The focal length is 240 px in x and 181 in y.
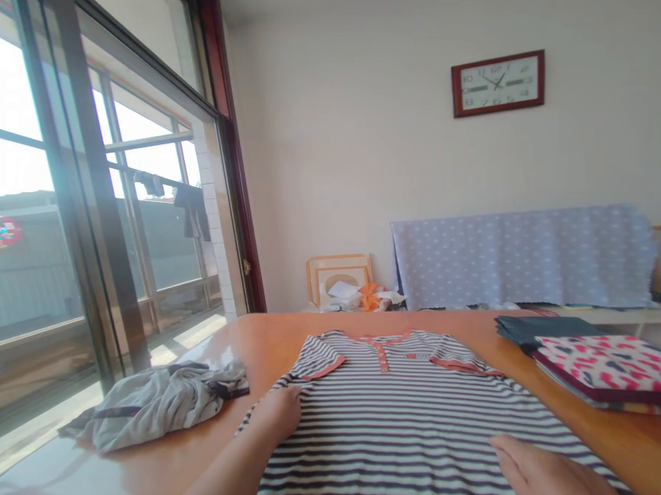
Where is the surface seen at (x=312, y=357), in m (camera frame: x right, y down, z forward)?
(-0.053, 0.406, 0.655)

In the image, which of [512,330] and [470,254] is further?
[470,254]

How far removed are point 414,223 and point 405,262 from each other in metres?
0.324

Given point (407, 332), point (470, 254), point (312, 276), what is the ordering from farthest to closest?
point (312, 276) → point (470, 254) → point (407, 332)

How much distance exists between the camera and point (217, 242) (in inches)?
65.10

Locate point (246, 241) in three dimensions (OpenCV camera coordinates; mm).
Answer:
(-584, -52, 1610)

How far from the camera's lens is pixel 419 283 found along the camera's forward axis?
153.9 cm

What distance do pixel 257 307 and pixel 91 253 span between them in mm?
1134

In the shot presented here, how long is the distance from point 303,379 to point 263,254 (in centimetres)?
148.6

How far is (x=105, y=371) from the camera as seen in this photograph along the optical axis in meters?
0.804

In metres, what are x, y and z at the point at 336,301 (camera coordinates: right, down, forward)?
(0.032, 0.505, 1.666)

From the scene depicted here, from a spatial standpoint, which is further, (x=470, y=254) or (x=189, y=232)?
(x=189, y=232)

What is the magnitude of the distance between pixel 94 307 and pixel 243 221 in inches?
38.34

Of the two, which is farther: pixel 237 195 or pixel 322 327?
pixel 237 195

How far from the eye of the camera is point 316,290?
183.1cm

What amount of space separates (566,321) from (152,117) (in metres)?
3.987

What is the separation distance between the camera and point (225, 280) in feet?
5.591

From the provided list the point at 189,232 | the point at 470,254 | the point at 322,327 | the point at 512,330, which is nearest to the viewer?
the point at 512,330

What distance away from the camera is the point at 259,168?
6.352 ft

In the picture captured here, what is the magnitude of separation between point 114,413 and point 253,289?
48.25 inches

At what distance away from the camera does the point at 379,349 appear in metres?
0.686

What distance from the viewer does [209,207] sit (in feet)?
5.319

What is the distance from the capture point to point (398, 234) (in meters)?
1.504
